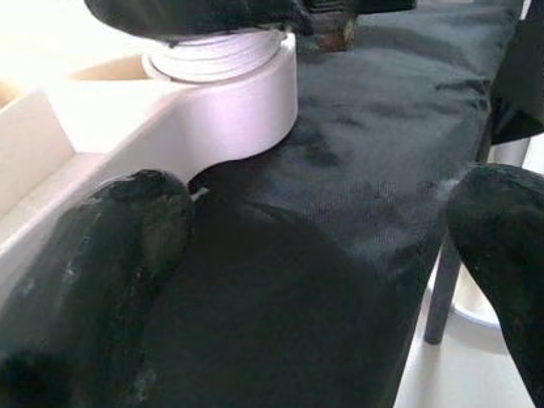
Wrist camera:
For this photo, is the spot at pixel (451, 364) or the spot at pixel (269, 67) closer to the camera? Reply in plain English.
Pretty sure it's the spot at pixel (269, 67).
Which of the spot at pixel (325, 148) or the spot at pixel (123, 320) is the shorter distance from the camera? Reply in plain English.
It looks like the spot at pixel (123, 320) is nearer.
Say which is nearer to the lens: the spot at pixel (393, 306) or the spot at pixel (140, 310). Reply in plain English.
That's the spot at pixel (140, 310).
